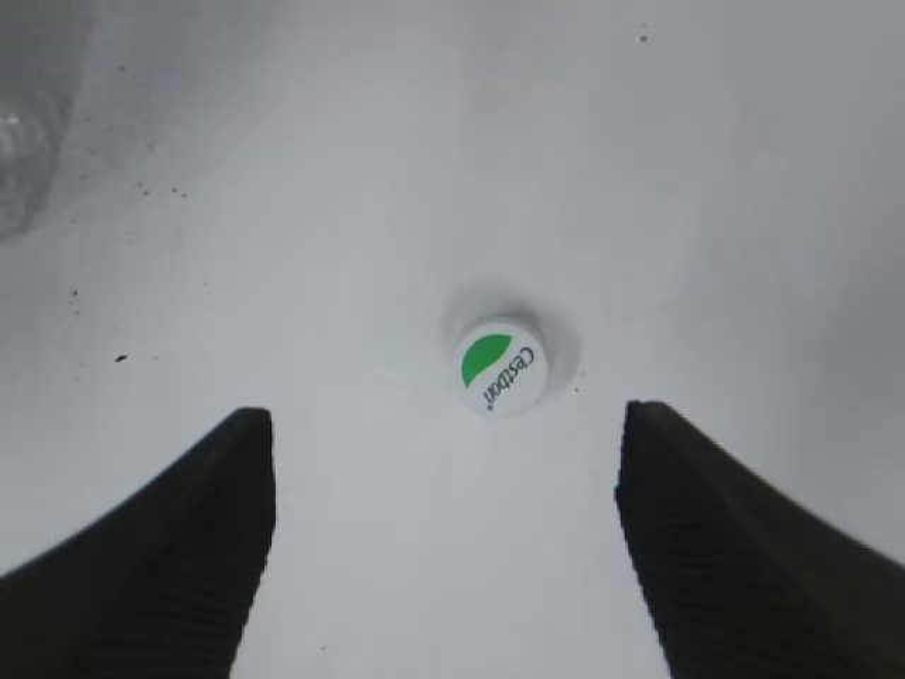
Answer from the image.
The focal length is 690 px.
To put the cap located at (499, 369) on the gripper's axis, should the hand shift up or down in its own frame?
For pointing at the cap located at (499, 369), the required vertical shift in the gripper's frame is down.

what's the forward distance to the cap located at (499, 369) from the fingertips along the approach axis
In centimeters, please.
Depth-wise, along the approach, the cap located at (499, 369) lies in front of the fingers by 8.0 centimeters.

